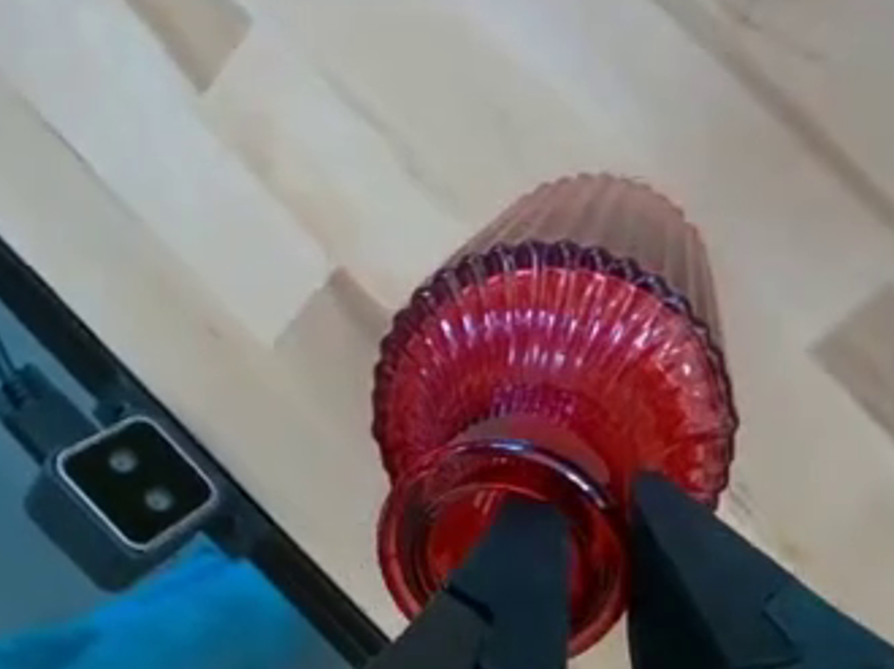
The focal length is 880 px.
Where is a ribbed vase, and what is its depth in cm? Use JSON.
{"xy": [556, 391], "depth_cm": 11.6}
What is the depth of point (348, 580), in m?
0.327
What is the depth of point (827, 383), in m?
0.253
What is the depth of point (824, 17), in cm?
22.7
